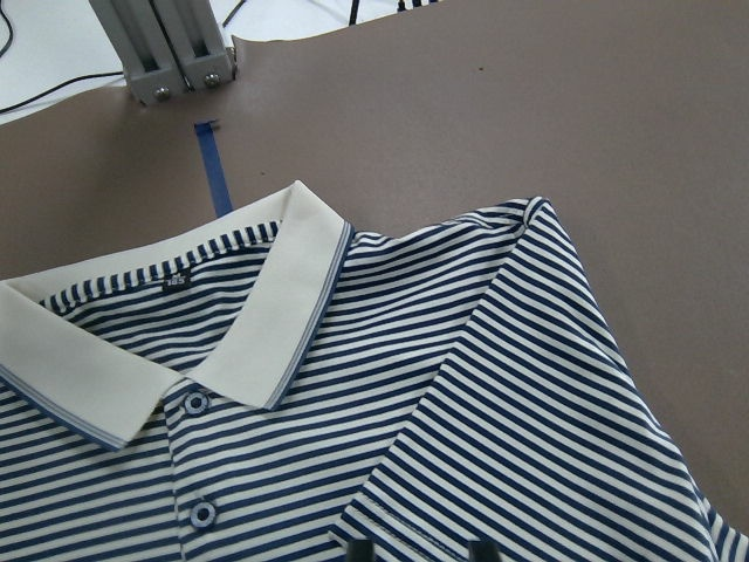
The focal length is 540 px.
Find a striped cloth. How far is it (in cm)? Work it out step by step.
Position in the image: (461, 406)
Endpoints: (373, 233), (374, 540)
Apparent size = sqrt((374 - 373)^2 + (540 - 233)^2) = 307 px
Physical size: about 14.6 cm
Distance = focal length * physical size / apparent size = 540 * 14.6 / 307 = 25.7 cm
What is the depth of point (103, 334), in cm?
28.0
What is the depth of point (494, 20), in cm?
38.7
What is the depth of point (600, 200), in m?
0.307
